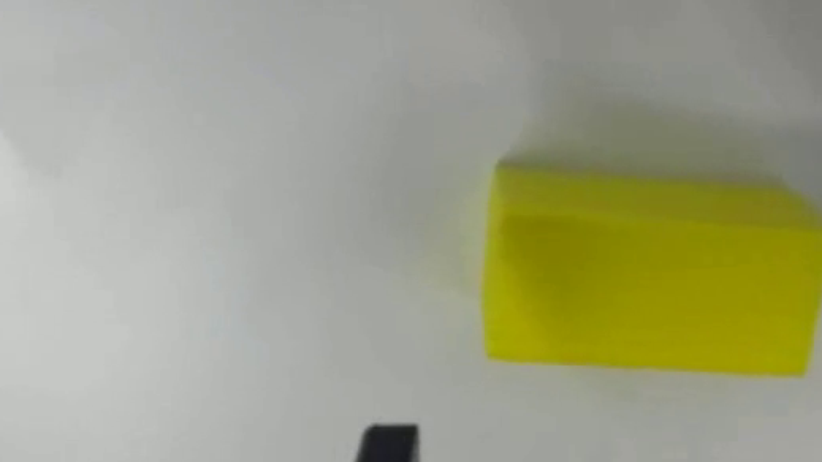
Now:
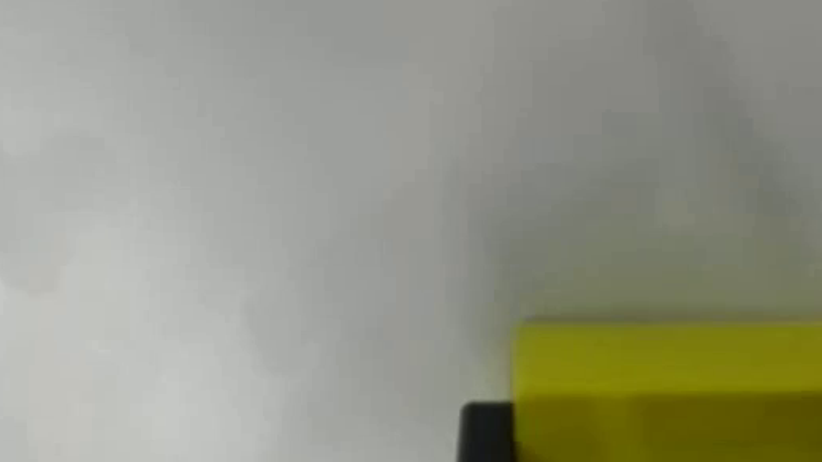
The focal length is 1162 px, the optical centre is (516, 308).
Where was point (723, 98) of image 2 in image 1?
[596, 35]
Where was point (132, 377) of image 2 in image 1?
[131, 255]
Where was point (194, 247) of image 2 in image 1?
[180, 151]
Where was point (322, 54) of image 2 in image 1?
out of view
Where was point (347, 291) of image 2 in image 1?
[304, 186]
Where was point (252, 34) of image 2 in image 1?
out of view
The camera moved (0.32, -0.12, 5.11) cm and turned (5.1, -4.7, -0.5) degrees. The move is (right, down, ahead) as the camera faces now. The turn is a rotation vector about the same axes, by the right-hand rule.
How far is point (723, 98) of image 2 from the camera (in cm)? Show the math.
Match in image 1: (596, 35)
Lens distortion: small
With the camera's turn undone = (596, 35) rotated by (-5.1, 4.7, 0.5) degrees = (692, 141)
Disparity in y = 141 - 98 = 43 px
Pixels from centre = 141 - 308 = -167 px
Depth = (focal length * move down - pixels from centre * move ahead) / disparity = (1162 * (-0.12) - (-167) * 5.11) / 43 = (-139.44 - (-853.37)) / 43 = 713.93 / 43 = 16.6 cm
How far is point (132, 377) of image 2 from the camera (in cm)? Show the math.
Match in image 1: (131, 255)
Lens distortion: small
With the camera's turn undone = (131, 255) rotated by (-5.1, 4.7, 0.5) degrees = (234, 356)
Disparity in x = 234 - 132 = 102 px
Pixels from centre = 234 - 516 = -282 px
Depth = (focal length * move right - pixels from centre * move ahead) / disparity = (1162 * 0.32 - (-282) * 5.11) / 102 = (371.84 - (-1441.02)) / 102 = 1812.86 / 102 = 17.8 cm
